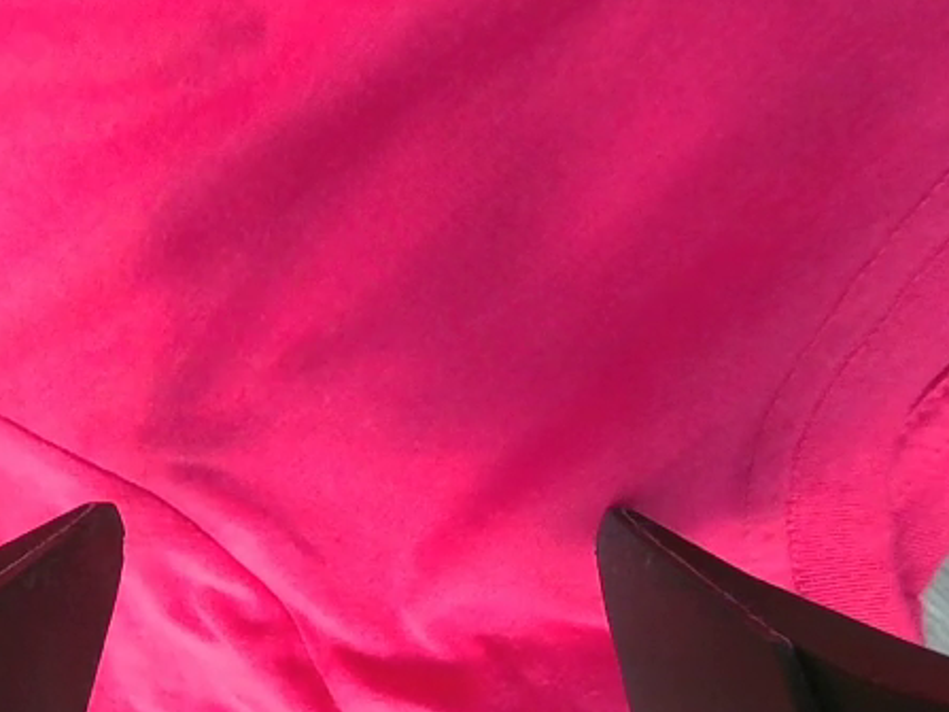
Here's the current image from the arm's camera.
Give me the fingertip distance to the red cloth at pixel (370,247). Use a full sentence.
The red cloth at pixel (370,247) is located 4.9 centimetres from the end effector's fingertips.
